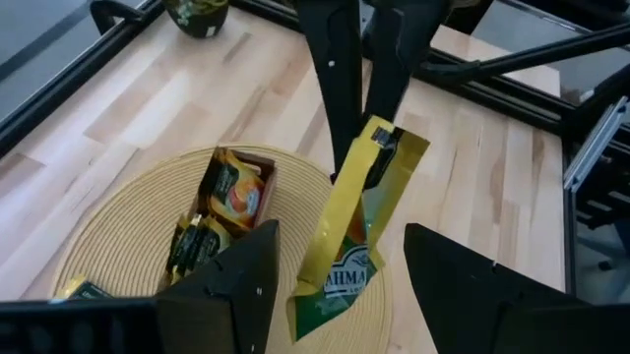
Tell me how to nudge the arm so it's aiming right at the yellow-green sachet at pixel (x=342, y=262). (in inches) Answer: 0.1 inches left, 0.2 inches down
